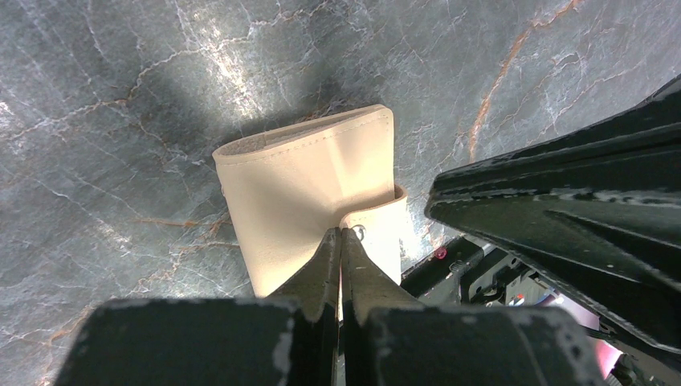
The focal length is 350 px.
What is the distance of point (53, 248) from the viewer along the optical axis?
115 mm

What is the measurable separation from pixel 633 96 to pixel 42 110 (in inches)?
15.06

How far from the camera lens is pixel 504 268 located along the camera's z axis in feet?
0.913

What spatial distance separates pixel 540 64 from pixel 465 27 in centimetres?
7.3

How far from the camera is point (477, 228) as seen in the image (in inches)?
4.30

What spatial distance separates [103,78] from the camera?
0.337ft

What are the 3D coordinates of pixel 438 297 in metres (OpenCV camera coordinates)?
(0.068, 0.076, 0.259)

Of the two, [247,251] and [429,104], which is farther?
[429,104]

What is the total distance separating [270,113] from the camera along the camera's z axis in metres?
0.134

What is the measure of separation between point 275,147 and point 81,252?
0.250 ft

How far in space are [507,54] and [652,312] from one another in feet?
0.468

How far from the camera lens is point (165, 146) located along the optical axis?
11.9 cm

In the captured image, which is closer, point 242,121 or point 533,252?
point 533,252

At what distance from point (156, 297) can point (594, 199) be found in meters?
0.158

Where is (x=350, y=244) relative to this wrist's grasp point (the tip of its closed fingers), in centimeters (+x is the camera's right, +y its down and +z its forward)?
(0.4, -0.1, -2.7)

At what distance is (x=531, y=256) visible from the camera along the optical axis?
0.105 metres

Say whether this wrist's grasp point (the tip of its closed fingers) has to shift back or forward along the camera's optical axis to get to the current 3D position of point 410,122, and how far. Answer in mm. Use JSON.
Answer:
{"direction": "forward", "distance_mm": 24}

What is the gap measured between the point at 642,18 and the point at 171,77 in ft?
1.017

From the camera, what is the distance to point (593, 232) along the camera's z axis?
0.087 m

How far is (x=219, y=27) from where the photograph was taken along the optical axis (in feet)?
0.370

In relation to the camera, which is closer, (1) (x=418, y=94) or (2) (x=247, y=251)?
(2) (x=247, y=251)

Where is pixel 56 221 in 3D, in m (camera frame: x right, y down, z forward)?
(-0.094, 0.009, 0.112)

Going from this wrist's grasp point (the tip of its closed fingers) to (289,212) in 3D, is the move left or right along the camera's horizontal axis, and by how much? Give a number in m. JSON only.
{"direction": "left", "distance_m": 0.021}

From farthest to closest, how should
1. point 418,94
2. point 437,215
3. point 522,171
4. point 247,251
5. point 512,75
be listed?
point 512,75, point 418,94, point 247,251, point 437,215, point 522,171

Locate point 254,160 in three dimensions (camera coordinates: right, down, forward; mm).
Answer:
(-33, -13, 127)

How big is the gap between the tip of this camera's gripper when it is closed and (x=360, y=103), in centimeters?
5.9

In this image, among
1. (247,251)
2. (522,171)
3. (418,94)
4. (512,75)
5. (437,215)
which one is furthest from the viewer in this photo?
(512,75)
